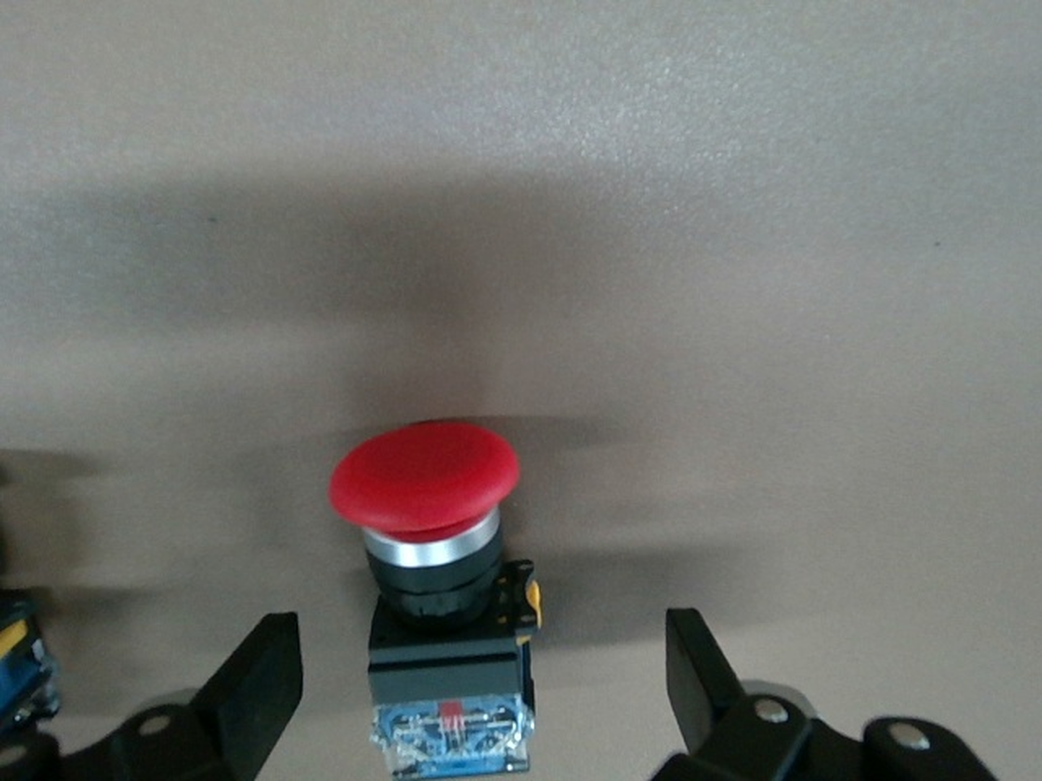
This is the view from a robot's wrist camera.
The span of the red button near (417, 484) from edge to edge is 0.04 m.
The camera sees the red button near (417, 484) at a depth of 0.13 m.
